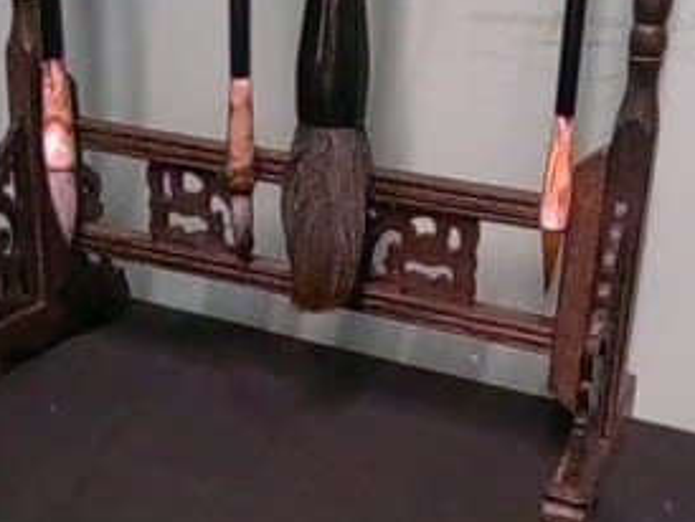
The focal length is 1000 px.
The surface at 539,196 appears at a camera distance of 338 mm.
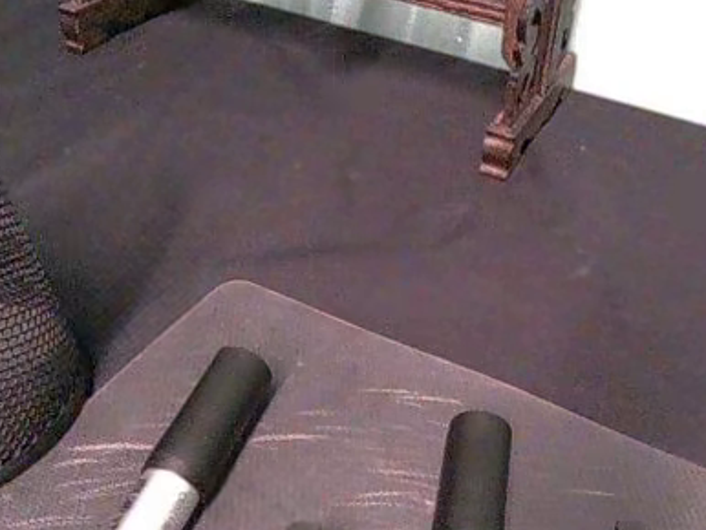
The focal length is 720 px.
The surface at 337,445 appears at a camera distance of 219 mm.
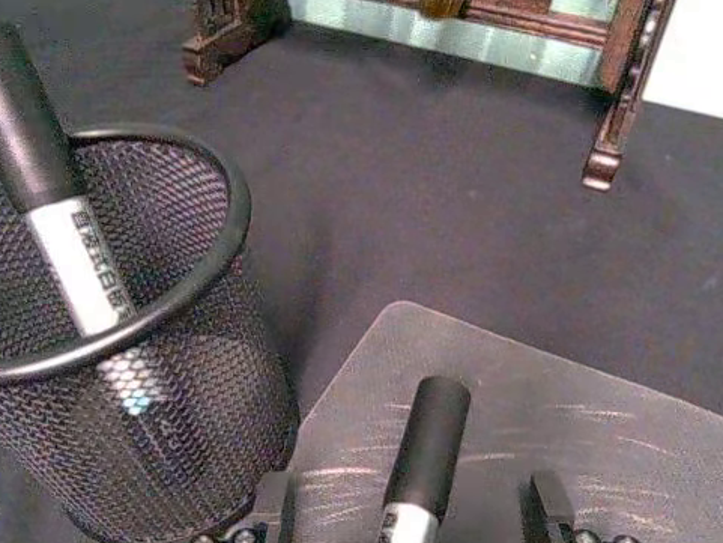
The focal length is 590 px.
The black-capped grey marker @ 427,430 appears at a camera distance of 185 mm.
